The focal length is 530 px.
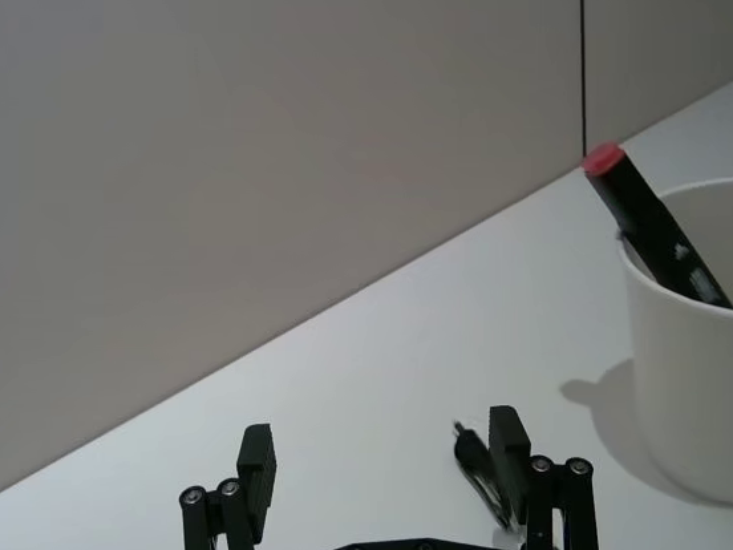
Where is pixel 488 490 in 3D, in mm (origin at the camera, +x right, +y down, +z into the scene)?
(61, 109, 266)

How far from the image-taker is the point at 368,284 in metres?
0.416

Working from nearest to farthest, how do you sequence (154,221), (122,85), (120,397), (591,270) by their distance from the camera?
(122,85) < (154,221) < (120,397) < (591,270)

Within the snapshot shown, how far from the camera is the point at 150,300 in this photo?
1.050 ft

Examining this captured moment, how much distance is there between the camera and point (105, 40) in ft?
0.853

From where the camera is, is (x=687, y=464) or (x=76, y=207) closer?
(x=687, y=464)

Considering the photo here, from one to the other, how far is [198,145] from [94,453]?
0.666ft

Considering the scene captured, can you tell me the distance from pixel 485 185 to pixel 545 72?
0.103 meters

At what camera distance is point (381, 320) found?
387 mm

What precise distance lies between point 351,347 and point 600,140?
0.312 metres

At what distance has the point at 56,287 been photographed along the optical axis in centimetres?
28.7

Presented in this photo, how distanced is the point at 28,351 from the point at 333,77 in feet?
0.793

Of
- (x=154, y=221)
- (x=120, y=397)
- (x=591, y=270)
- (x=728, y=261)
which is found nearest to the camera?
(x=728, y=261)

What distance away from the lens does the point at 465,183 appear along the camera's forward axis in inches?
16.43

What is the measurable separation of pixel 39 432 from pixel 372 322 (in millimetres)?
224

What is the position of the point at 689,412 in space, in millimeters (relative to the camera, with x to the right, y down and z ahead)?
(130, 55, 212)

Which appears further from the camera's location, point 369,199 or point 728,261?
point 369,199

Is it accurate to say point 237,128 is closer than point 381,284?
Yes

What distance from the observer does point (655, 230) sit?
19.7 centimetres

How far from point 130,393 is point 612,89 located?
1.536 ft

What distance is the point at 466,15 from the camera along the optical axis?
14.31 inches

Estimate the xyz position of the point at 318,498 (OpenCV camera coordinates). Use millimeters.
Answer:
(-26, 121, 286)

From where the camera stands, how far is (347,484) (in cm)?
29.1
